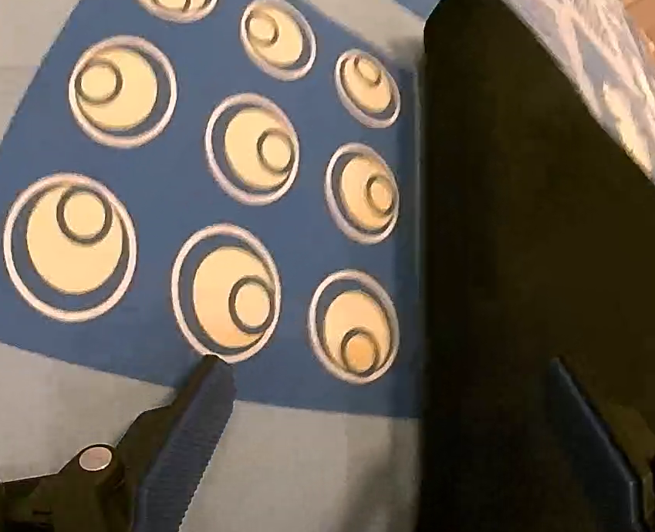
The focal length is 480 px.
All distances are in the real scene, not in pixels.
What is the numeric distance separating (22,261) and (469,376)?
5.27 inches

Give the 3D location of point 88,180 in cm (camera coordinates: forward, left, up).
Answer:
(11.1, 6.3, 2.1)

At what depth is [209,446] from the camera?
101mm

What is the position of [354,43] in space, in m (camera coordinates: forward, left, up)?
(0.192, -0.010, 0.098)

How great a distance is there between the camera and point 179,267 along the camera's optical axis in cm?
12.2

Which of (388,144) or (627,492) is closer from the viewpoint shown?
(627,492)

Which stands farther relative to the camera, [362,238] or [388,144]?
[388,144]

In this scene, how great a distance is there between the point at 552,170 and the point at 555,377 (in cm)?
11.4

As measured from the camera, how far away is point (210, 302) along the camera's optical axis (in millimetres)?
125

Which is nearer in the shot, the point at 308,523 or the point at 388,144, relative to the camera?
the point at 308,523

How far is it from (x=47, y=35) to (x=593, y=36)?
2.099 feet

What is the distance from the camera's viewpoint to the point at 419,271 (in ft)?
0.58

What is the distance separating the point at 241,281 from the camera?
0.13 m

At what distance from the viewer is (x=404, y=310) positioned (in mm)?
168

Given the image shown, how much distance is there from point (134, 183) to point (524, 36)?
7.38 inches

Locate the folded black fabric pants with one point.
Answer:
[548,260]

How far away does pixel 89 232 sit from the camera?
108 mm

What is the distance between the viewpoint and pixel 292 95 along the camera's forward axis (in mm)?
162
